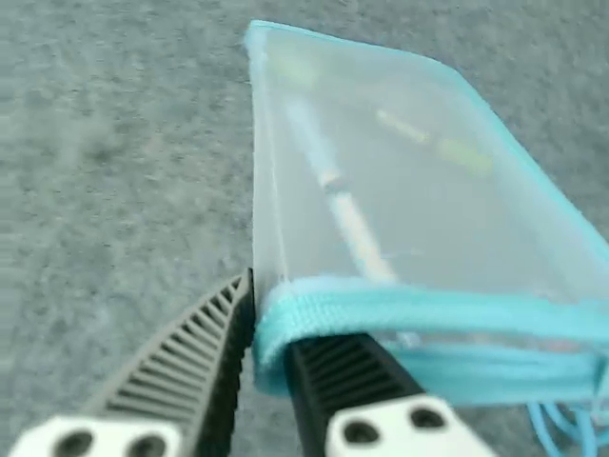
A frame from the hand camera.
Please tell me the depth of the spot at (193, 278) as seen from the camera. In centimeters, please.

about 19.4 cm

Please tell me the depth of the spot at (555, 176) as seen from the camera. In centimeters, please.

about 22.7 cm

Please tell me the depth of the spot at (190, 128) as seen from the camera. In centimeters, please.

about 22.0 cm

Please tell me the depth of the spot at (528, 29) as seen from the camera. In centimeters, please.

about 26.0 cm

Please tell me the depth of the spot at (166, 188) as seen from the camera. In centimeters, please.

about 20.8 cm

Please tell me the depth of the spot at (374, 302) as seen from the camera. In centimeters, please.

about 10.8 cm

